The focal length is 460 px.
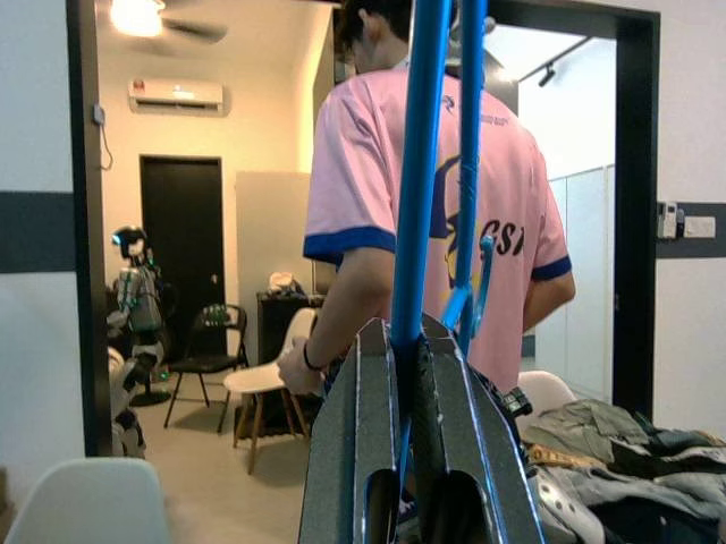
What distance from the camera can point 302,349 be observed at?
30.79 inches

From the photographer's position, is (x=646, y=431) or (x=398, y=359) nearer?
(x=398, y=359)

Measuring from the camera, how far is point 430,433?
0.242 feet

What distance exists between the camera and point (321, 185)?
75.7 centimetres

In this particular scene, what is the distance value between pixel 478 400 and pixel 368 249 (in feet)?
2.05

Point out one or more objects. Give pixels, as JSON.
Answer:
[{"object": "pink shirt", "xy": [436, 227]}]

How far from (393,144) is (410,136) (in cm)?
71.5

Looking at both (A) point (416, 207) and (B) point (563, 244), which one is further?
(B) point (563, 244)

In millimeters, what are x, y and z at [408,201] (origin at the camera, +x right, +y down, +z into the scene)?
(8, -13, 89)

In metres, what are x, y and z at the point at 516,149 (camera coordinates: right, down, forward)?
(0.280, -0.226, 0.856)

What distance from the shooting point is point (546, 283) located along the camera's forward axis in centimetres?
90.0

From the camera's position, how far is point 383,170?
75.7cm

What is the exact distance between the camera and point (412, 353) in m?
0.09

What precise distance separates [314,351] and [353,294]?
13.0cm

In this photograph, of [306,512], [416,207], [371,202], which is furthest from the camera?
[371,202]

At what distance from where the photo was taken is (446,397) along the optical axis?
0.08 m

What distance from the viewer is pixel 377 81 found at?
815 mm

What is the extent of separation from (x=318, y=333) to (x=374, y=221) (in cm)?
20.5
